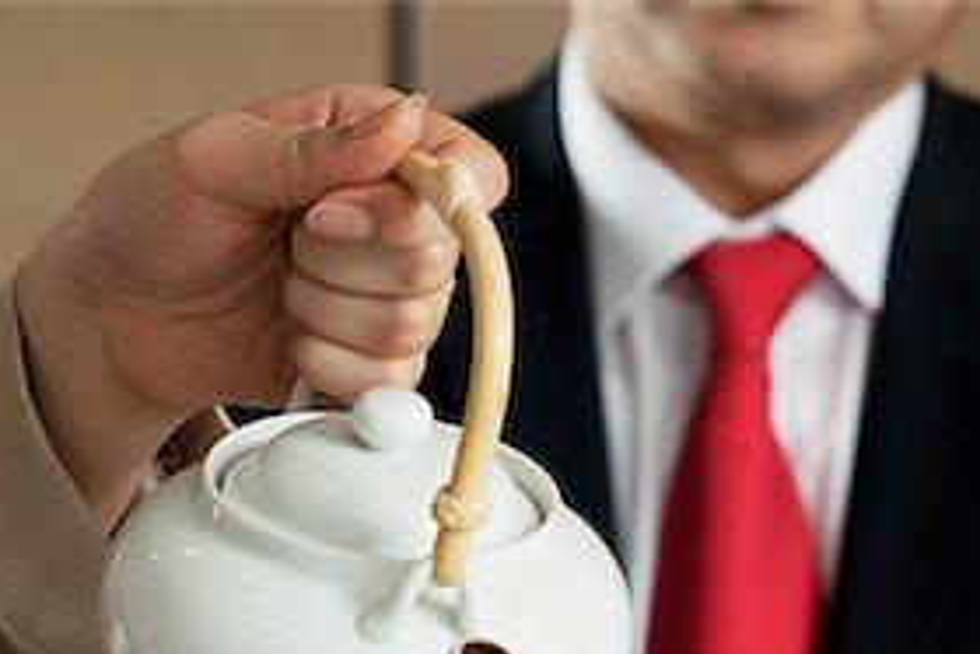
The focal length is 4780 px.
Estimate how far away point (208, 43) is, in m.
2.501
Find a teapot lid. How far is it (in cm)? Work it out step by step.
Location: (372, 480)
Edges: (229, 470), (537, 508)
Apparent span = √((537 − 229)² + (508 − 470)²) = 310 px
Actual span ≈ 7.7 cm
Distance from the camera = focal length × actual span / apparent span = 4780 × 7.7 / 310 = 118.7 cm
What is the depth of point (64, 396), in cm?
136.9
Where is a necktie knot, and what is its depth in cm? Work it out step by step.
Location: (750, 288)
Edges: (715, 354), (785, 236)
Apparent span = √((785 − 715)² + (354 − 236)²) = 137 px
Actual span ≈ 5.5 cm
Distance from the camera = focal length × actual span / apparent span = 4780 × 5.5 / 137 = 191.9 cm
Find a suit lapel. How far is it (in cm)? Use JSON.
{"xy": [904, 543], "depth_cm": 186.8}
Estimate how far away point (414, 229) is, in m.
1.255
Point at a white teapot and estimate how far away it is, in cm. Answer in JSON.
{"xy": [369, 627], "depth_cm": 115.6}
